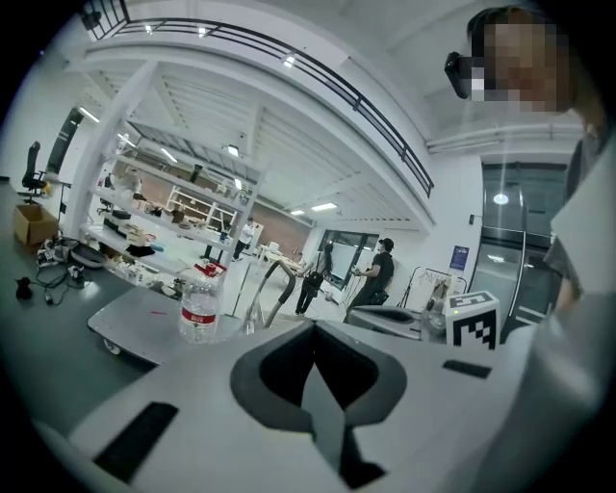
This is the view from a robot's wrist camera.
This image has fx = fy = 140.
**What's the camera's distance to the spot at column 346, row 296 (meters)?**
3.69 metres

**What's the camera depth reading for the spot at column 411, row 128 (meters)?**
2.54 metres

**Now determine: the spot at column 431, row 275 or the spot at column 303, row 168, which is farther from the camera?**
The spot at column 303, row 168

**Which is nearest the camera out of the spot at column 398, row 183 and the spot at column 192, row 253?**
The spot at column 398, row 183

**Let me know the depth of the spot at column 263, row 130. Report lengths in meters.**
2.07 metres

